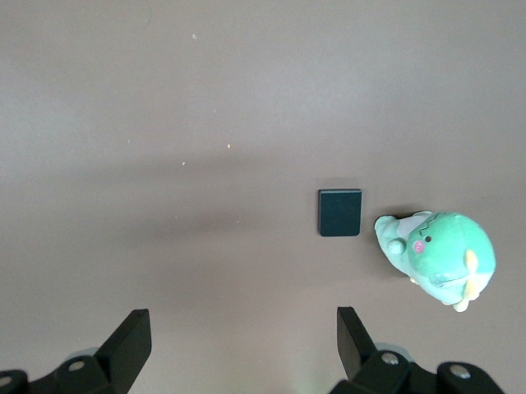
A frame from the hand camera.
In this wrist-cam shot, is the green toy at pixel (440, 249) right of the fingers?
yes
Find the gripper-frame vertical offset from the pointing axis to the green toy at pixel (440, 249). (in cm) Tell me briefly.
It's 3.4cm down in the gripper's frame.
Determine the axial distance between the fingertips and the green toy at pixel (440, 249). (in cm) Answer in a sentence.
Depth-wise, along the approach, the green toy at pixel (440, 249) lies in front of the fingers by 23.4cm.
